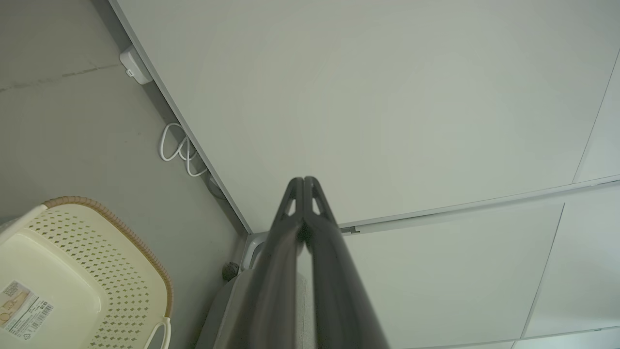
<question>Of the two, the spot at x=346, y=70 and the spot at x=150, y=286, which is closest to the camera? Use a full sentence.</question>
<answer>In the comparison between the spot at x=346, y=70 and the spot at x=150, y=286, the closer to the camera is the spot at x=150, y=286.</answer>
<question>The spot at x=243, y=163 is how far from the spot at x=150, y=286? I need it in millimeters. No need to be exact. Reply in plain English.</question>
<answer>Straight-line distance, the spot at x=150, y=286 to the spot at x=243, y=163: 438 mm.</answer>
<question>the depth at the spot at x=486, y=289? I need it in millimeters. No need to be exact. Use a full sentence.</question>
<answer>The range from the camera to the spot at x=486, y=289 is 1088 mm.</answer>
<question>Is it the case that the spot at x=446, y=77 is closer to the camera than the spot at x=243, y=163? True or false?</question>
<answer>True</answer>
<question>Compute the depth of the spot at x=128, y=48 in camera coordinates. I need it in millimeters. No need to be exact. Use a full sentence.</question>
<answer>The range from the camera to the spot at x=128, y=48 is 631 mm.</answer>
